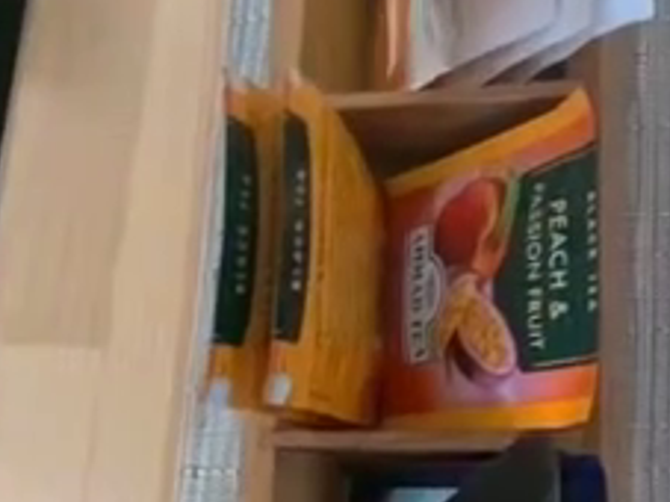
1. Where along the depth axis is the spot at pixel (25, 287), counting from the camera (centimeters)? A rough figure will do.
Looks like 31 cm.
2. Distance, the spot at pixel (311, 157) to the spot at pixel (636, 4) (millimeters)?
I get 72 mm.
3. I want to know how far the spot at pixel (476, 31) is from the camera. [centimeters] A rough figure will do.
Somewhere near 21 cm.
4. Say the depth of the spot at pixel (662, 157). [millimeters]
I'd say 241 mm.
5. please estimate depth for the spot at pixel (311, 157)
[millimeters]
The spot at pixel (311, 157) sits about 194 mm away.
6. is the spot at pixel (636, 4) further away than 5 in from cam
Yes
